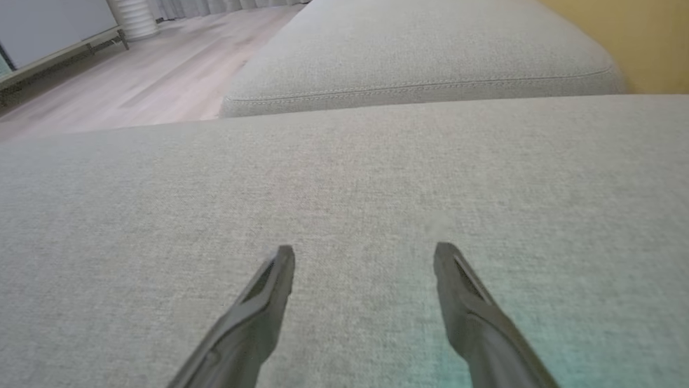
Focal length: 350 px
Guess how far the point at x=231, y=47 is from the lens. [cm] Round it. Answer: The depth is 223 cm.
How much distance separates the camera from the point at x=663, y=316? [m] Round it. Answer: Somewhere near 0.10 m.
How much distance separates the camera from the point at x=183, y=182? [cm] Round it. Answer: Maybe 21 cm.
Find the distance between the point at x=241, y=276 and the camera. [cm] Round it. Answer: I'd estimate 14 cm.
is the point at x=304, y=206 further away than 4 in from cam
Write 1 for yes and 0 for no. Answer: 1
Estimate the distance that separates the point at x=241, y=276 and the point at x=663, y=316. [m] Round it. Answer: That's roughly 0.15 m.
